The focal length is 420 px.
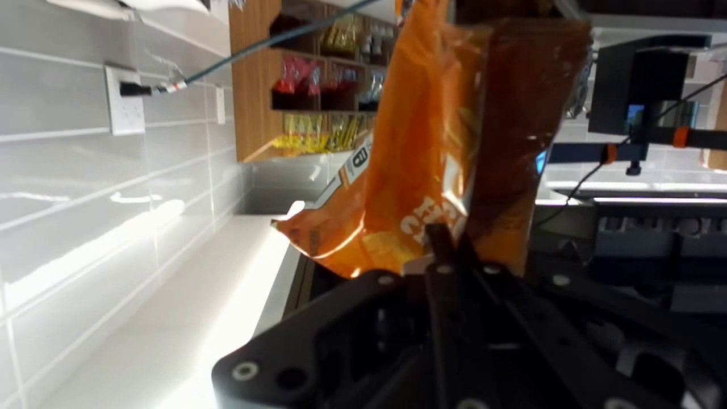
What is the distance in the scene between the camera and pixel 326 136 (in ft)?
3.746

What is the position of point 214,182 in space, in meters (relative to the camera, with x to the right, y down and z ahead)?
(-0.481, -0.074, 1.318)

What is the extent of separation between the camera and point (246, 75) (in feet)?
3.366

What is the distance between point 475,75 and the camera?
122mm

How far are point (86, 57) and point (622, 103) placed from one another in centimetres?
162.3

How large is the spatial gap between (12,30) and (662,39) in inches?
67.10

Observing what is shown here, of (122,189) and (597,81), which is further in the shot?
(597,81)

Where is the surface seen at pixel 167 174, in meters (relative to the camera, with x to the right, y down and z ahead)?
(-0.462, -0.074, 0.970)

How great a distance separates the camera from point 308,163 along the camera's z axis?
1.901m

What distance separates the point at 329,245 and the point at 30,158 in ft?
1.843

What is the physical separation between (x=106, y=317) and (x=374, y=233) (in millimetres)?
733

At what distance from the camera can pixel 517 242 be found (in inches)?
5.97

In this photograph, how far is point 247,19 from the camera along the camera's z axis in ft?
3.199

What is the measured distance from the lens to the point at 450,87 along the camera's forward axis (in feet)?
0.425

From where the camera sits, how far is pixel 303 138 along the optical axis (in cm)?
107.3

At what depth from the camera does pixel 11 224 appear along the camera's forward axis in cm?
52.2

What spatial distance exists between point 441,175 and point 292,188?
180.3 cm

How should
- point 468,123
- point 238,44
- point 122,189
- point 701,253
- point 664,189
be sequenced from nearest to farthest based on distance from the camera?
1. point 468,123
2. point 122,189
3. point 238,44
4. point 701,253
5. point 664,189

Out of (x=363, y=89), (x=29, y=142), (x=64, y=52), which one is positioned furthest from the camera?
(x=363, y=89)

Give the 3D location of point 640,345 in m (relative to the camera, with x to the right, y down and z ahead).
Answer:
(0.066, 0.034, 0.101)

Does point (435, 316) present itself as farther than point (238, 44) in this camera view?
No

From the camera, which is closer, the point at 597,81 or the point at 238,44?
the point at 238,44

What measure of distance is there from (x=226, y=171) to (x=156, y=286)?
0.615 m
